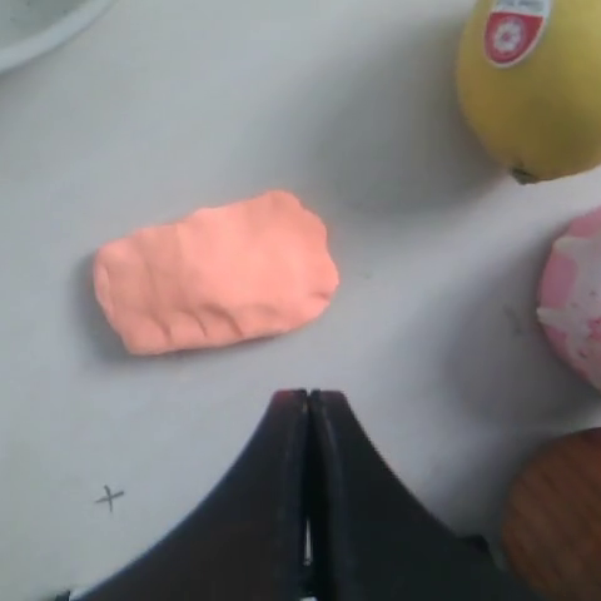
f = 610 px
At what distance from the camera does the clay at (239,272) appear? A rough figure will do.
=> 19 cm.
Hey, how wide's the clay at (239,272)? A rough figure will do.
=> 4 cm.
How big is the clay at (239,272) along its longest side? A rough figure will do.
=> 7 cm.
